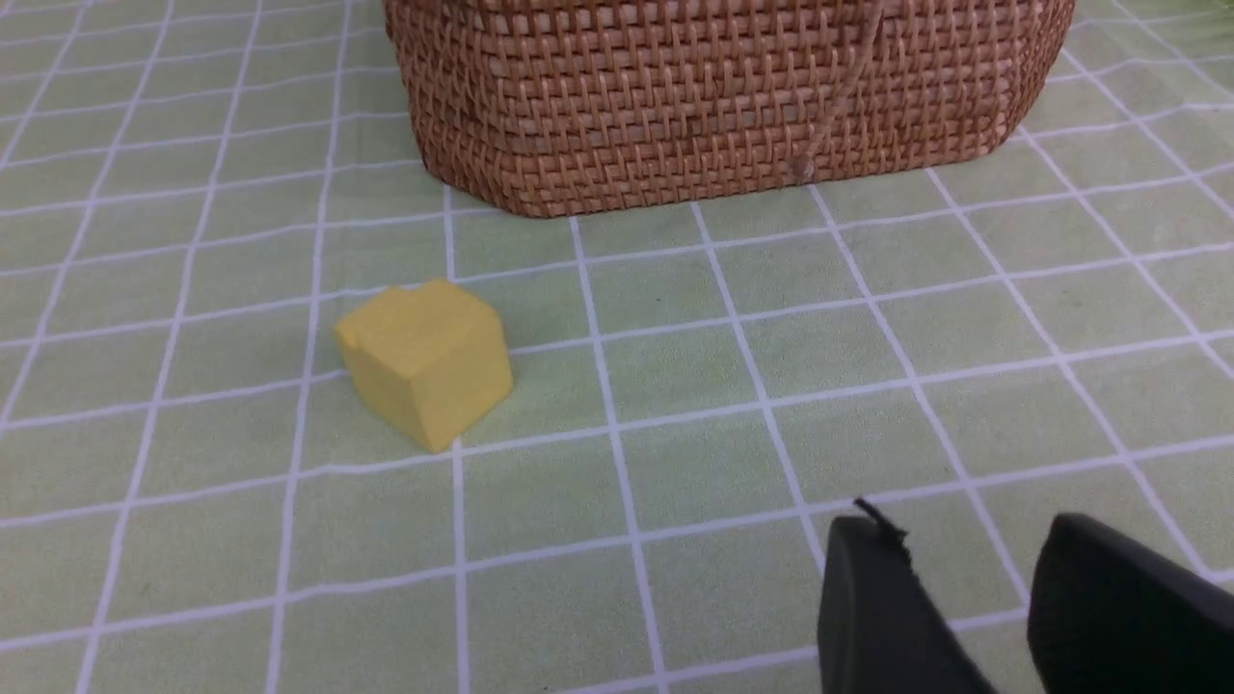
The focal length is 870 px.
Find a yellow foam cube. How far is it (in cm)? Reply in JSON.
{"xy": [421, 338], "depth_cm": 24.7}
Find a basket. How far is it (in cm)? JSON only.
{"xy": [593, 107], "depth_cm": 30.8}
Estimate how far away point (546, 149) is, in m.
0.316
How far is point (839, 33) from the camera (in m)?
0.301
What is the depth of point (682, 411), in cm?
26.9
